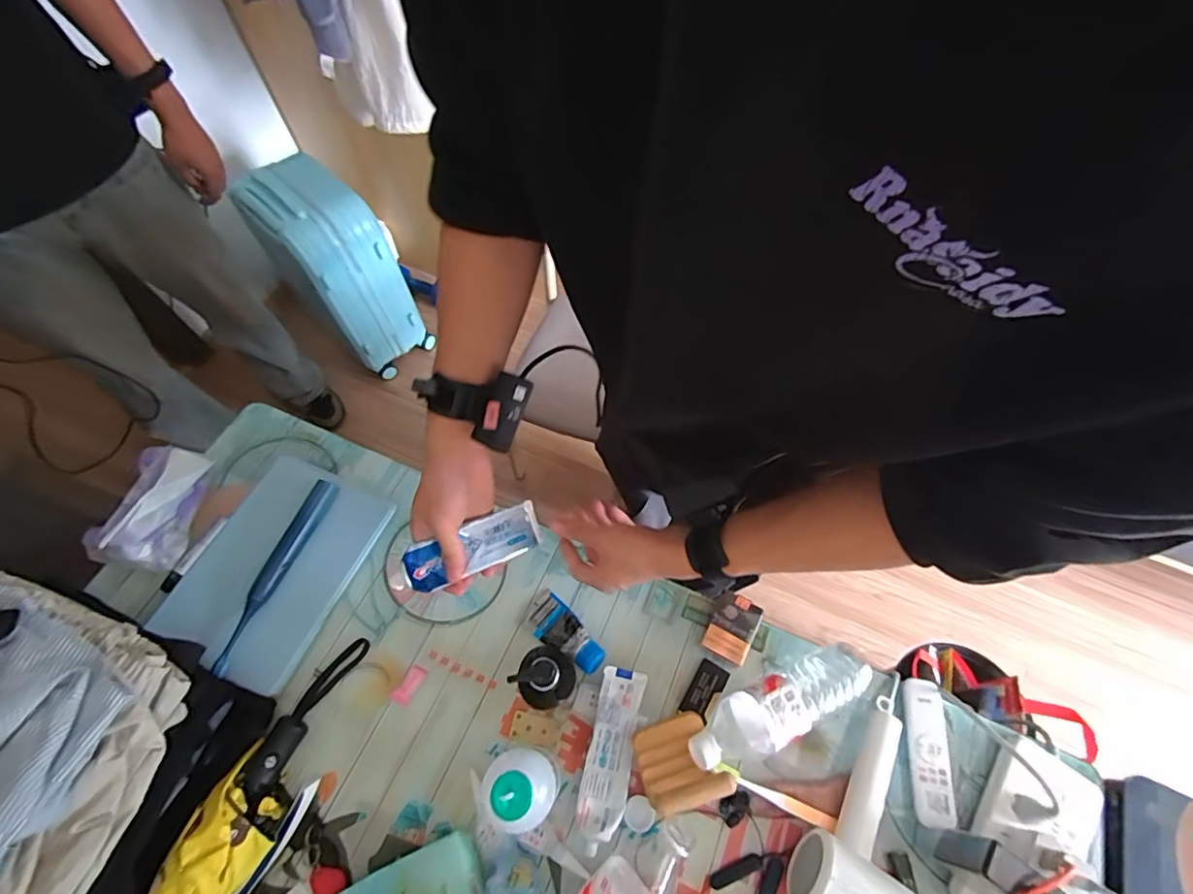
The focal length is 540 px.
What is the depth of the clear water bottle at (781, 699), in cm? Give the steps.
Opposite edges: (691, 758), (869, 664)
Real size across the line of sight ≈ 22.0 cm
Apparent size = √((869 − 691)² + (758 − 664)²) = 201 px
Distance = focal length × real size / apparent size = 540 × 22.0 / 201 = 59.1 cm
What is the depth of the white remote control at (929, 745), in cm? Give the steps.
Opposite edges: (918, 678), (936, 829)
Real size across the line of sight ≈ 16.9 cm
Apparent size = √((936 − 918)² + (829 − 678)²) = 152 px
Distance = focal length × real size / apparent size = 540 × 16.9 / 152 = 60.0 cm
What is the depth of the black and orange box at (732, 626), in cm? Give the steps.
Opposite edges: (743, 597), (719, 657)
Real size across the line of sight ≈ 8.1 cm
Apparent size = √((743 − 719)² + (657 − 597)²) = 65 px
Distance = focal length × real size / apparent size = 540 × 8.1 / 65 = 67.3 cm
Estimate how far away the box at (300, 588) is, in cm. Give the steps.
Opposite edges: (339, 477), (216, 672)
Real size across the line of sight ≈ 29.8 cm
Apparent size = √((339 − 216)² + (672 − 477)²) = 231 px
Distance = focal length × real size / apparent size = 540 × 29.8 / 231 = 69.7 cm
